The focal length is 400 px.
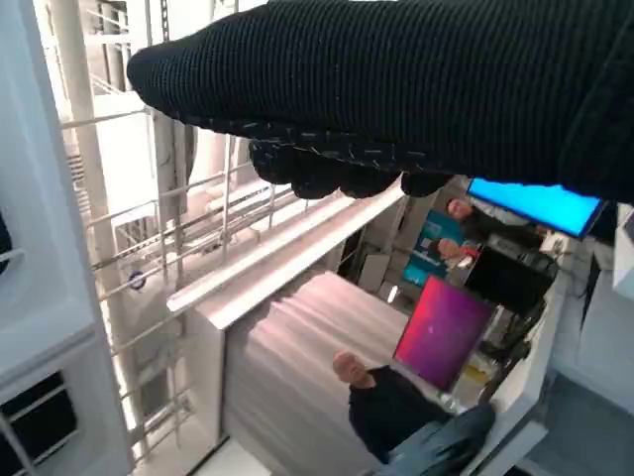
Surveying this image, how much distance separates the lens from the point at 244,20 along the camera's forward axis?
0.236ft

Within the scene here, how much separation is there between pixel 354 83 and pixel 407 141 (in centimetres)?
1.3

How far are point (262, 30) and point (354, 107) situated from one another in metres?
0.02

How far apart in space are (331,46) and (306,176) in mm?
48

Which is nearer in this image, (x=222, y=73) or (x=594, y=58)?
(x=594, y=58)

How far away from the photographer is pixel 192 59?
0.08 metres

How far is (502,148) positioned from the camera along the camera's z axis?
5.8 centimetres

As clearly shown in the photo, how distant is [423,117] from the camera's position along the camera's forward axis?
2.45 inches

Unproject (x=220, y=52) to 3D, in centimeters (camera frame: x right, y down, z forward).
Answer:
(-1.8, -3.4, 7.3)

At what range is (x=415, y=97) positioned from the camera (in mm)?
61

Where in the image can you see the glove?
(397, 90)

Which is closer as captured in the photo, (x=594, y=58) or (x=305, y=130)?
(x=594, y=58)

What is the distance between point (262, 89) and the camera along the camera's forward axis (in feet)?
0.23

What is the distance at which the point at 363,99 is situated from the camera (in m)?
0.07

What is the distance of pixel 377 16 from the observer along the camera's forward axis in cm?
6.2

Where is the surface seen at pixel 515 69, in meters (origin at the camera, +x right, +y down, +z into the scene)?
(0.027, -0.023, 0.054)
